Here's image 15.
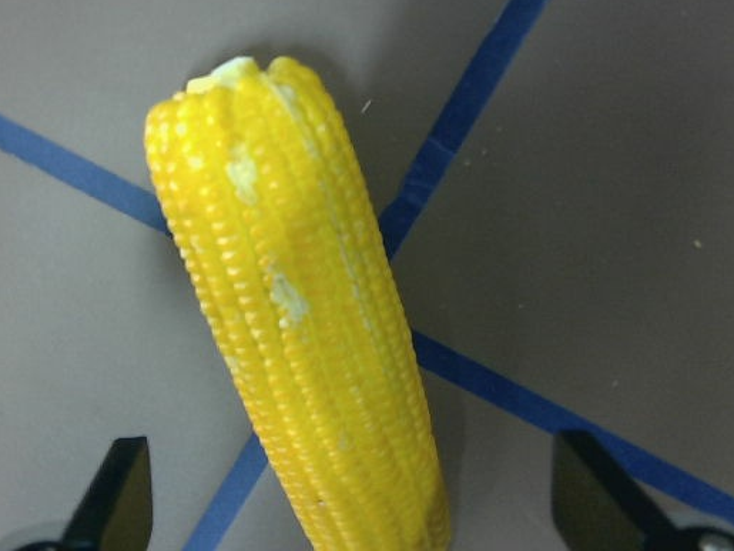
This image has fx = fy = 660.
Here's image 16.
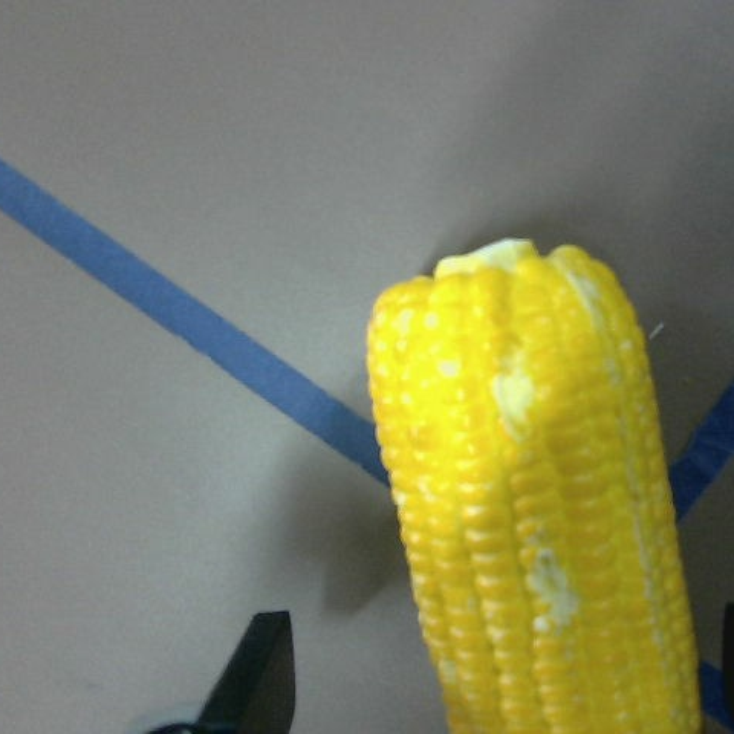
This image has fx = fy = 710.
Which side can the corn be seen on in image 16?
right
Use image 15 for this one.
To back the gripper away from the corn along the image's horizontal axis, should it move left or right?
right
